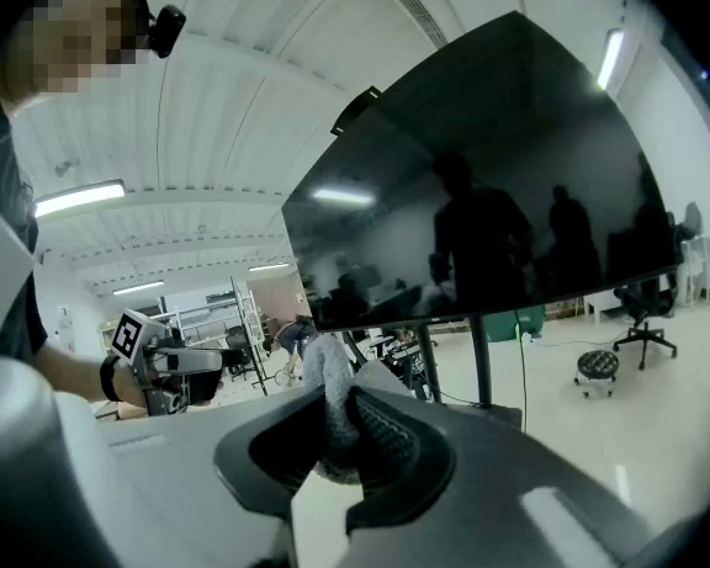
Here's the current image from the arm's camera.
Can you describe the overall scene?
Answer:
This is a bright indoor workspace with a white ceiling, strip lights and a pale floor, seen through a wide-angle lens. A gripper in the foreground is at a table, with a person standing on the left and a large monitor on a stand behind. Chairs, racks and other equipment are in the background.
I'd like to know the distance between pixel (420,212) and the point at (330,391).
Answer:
Approx. 48.9 centimetres
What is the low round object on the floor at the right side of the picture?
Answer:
It is a low black stool on wheels.
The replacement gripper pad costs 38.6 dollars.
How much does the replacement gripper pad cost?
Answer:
The replacement gripper pad costs 38.6 dollars.
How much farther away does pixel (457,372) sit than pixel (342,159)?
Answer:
Approx. 123.0 centimetres
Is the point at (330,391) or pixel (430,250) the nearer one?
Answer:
The point at (330,391)
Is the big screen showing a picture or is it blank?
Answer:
The big screen is blank and dark, with only reflections on it.
